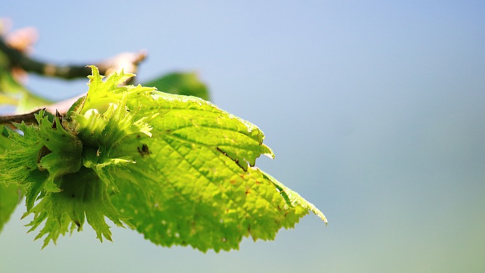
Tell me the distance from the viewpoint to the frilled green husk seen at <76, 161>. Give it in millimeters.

210 mm

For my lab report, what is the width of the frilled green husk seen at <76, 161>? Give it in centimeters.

4.7 cm

